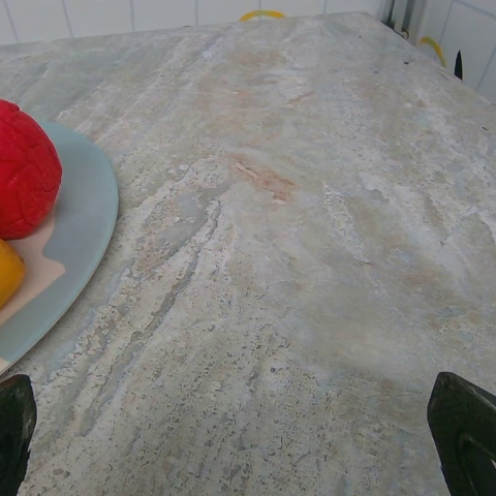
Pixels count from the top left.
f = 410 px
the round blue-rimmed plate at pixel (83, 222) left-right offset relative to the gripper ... 3.0 in left
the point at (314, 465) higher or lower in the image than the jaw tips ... lower
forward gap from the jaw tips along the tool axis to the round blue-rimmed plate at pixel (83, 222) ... 4.7 in
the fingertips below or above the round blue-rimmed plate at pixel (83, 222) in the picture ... below
